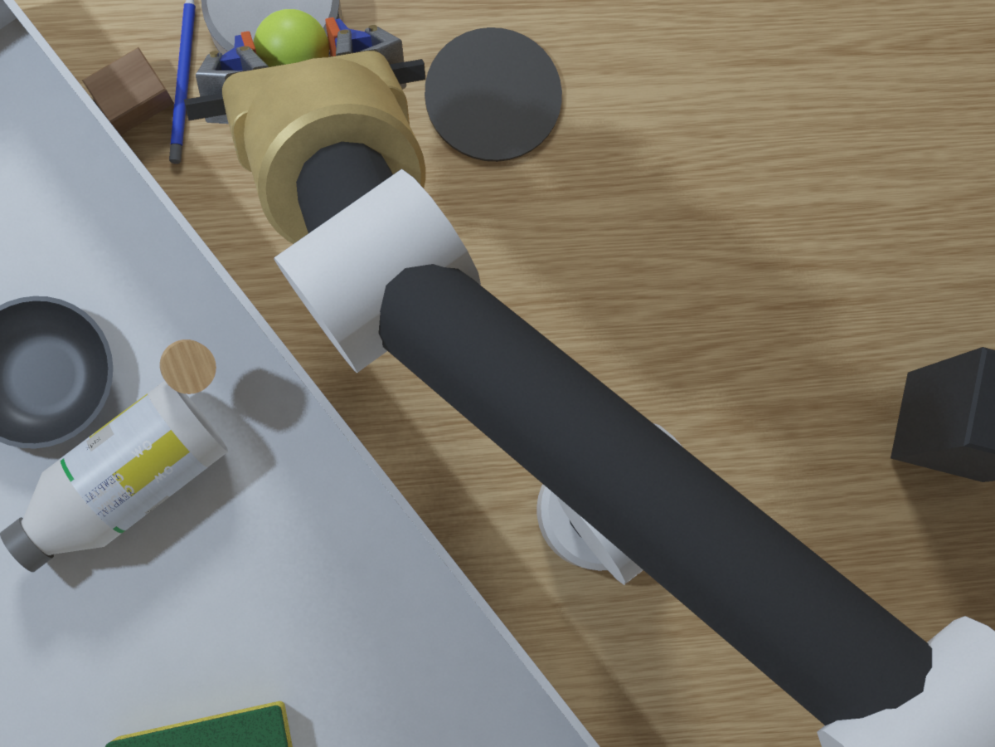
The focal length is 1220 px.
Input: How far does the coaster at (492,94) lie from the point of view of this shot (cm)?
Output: 78.6
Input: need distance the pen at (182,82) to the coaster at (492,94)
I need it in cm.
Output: 19.7
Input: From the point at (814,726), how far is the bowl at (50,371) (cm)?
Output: 51.6
